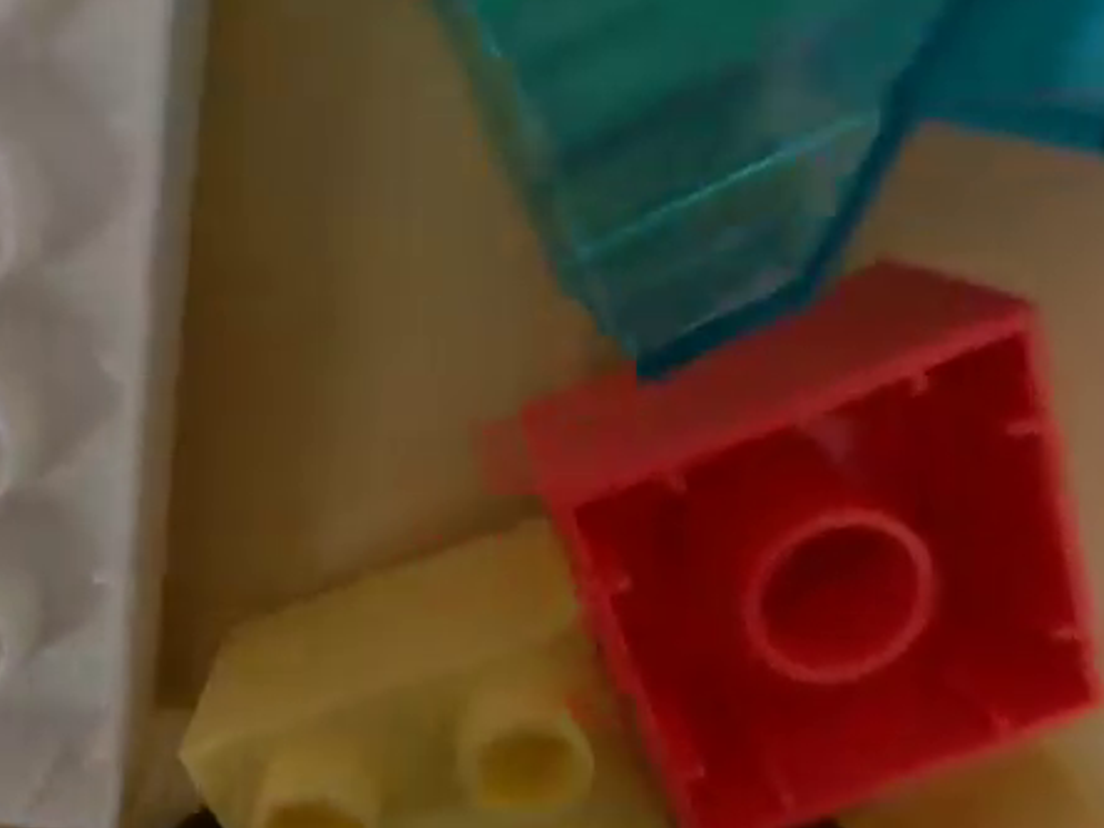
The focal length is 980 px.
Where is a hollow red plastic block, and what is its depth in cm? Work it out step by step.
Position in the image: (816, 530)
Edges: (602, 643), (1057, 457)
Span in the image = √((1057 - 602)² + (643 - 457)²) = 492 px
True span ≈ 3.3 cm
Depth = focal length × true span / span in the image = 980 × 3.3 / 492 = 6.6 cm
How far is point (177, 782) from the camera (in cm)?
9.6
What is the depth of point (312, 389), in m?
0.08
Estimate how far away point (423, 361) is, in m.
0.08
